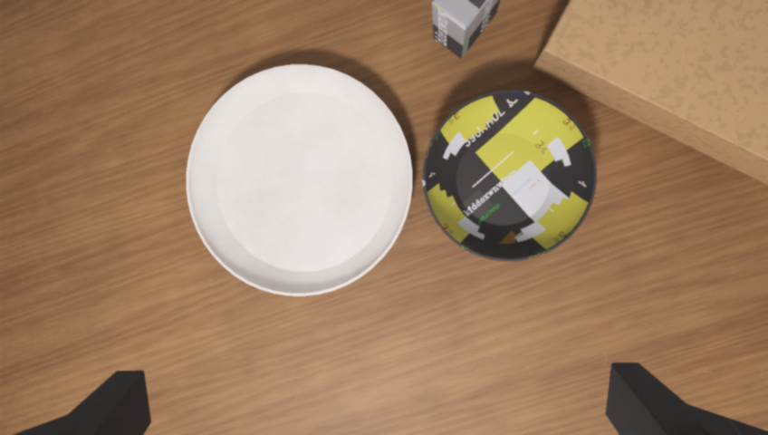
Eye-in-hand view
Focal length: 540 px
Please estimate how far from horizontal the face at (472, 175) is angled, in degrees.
~0 degrees
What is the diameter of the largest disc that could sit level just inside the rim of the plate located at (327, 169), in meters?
~0.132 meters
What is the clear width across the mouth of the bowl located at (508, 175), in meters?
~0.088 meters
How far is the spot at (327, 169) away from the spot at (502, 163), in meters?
~0.104 meters
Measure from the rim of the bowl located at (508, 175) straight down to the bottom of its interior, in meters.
~0.025 meters
